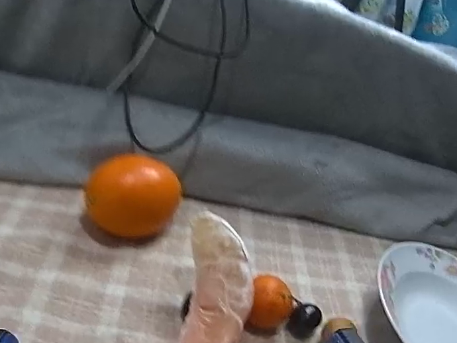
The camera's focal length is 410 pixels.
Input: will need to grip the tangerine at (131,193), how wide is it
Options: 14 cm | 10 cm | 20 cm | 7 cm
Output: 7 cm
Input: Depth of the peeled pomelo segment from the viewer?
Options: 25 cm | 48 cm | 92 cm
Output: 25 cm
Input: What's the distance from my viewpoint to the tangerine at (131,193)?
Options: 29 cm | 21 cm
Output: 29 cm
